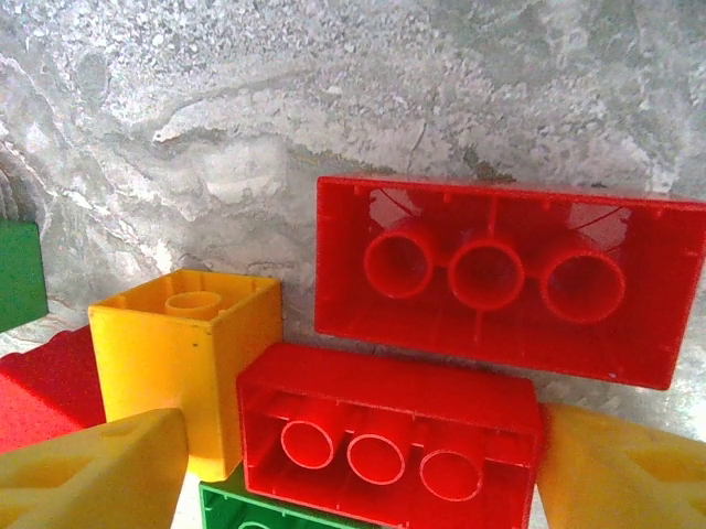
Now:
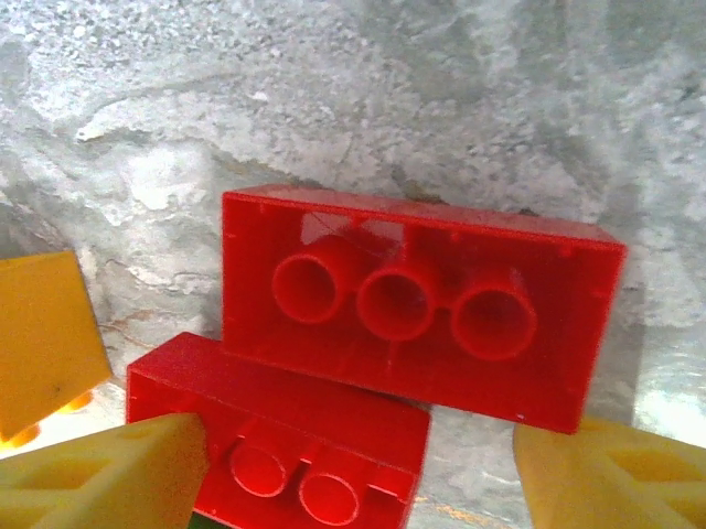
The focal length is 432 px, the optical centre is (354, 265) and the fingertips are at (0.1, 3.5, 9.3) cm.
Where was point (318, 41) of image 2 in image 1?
[390, 35]
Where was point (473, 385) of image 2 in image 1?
[566, 346]
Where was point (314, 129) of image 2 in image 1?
[388, 118]
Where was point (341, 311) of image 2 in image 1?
[430, 285]
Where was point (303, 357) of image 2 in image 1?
[396, 330]
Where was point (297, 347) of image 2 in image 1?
[388, 322]
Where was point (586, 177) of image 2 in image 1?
[657, 150]
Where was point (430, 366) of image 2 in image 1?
[520, 331]
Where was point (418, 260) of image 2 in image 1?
[505, 232]
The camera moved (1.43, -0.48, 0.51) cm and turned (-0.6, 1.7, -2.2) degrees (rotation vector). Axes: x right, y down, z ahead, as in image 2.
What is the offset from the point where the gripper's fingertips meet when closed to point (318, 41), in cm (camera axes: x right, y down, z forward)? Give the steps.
In image 1: (390, 35)
Lens distortion: small
Corrected for the turn = (390, 35) rotated by (0.6, -1.7, 2.2) degrees = (386, 31)
Parallax in x = 386 - 318 = 68 px
Pixels from centre = 386 - 354 = 32 px
Depth = (focal length * move right - pixels from centre * move ahead) / parallax = (432 * 1.43 - 32 * 0.51) / 68 = (617.76 - 16.32) / 68 = 601.44 / 68 = 8.8 cm
Right of the camera = (x - centre x) * depth / focal length = (318 - 354) * 8.8 / 432 = -0.7 cm
Down from the camera = (y - centre y) * depth / focal length = (41 - 265) * 8.8 / 432 = -4.6 cm
Offset = (right, down, depth) - fingertips = (-0.7, -4.6, 8.8) - (0.1, 3.5, 9.3) = (-0.8, -8.1, -0.5) cm
Would closing now pinch that exact spot? no
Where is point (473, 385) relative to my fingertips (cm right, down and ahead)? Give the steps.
In image 1: (566, 346)
Lens distortion: small
Corrected for the turn = (566, 346) rotated by (0.6, -1.7, 2.2) degrees = (547, 348)
Parallax in x = 547 - 473 = 74 px
Pixels from centre = 547 - 354 = 193 px
Depth = (focal length * move right - pixels from centre * move ahead) / parallax = (432 * 1.43 - 193 * 0.51) / 74 = (617.76 - 98.43) / 74 = 519.33 / 74 = 7.0 cm
Right of the camera = (x - centre x) * depth / focal length = (473 - 354) * 7.0 / 432 = 1.9 cm
Down from the camera = (y - centre y) * depth / focal length = (385 - 265) * 7.0 / 432 = 1.9 cm
Offset = (right, down, depth) - fingertips = (1.9, 1.9, 7.0) - (0.1, 3.5, 9.3) = (1.8, -1.6, -2.3) cm
Would closing now pinch that exact spot? no
